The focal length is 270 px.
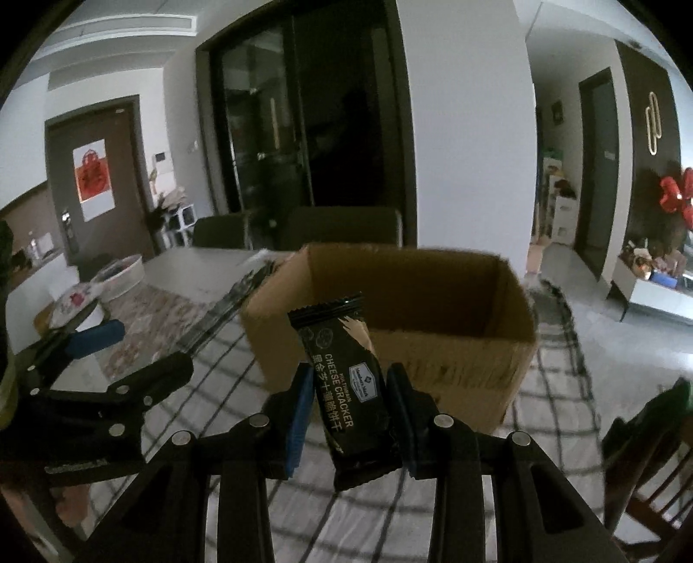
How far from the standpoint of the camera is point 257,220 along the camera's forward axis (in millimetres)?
1911

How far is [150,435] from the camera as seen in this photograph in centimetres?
24.9

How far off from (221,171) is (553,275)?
295.4 centimetres

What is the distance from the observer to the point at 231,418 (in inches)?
11.17

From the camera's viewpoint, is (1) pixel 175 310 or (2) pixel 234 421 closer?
(2) pixel 234 421

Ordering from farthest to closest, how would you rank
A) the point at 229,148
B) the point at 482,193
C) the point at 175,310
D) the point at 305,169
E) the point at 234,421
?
the point at 229,148
the point at 305,169
the point at 482,193
the point at 175,310
the point at 234,421

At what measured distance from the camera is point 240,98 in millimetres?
1388

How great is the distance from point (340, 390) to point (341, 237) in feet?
2.126

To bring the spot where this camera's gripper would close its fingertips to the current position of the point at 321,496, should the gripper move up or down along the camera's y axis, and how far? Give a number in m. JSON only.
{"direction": "down", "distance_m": 0.150}

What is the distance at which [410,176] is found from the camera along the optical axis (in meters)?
1.196

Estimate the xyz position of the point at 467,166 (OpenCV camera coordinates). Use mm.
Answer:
(546, -615, 1053)

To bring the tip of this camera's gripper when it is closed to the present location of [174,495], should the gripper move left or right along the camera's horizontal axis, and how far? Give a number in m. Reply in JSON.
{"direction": "left", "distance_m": 0.046}

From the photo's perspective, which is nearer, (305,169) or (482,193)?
(482,193)

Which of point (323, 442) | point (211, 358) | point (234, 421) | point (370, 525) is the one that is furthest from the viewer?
point (211, 358)

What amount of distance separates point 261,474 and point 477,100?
137.2 cm

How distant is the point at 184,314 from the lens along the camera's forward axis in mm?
513

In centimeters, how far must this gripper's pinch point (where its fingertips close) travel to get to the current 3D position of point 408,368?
6.3

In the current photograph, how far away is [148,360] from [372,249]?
444 millimetres

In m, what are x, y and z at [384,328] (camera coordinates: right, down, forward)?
(0.045, 0.039, 0.348)

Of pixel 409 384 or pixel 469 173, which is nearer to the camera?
pixel 409 384

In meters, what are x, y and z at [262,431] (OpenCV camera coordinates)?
(-0.027, 0.041, 0.072)

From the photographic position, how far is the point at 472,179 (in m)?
1.076

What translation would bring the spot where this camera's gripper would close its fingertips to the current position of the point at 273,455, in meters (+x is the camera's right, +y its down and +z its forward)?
(-0.024, 0.009, -0.063)

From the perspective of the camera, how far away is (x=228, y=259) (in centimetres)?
78.3

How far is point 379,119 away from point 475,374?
151.3cm

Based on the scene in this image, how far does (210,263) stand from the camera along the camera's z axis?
0.770 m

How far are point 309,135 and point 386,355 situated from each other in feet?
5.376
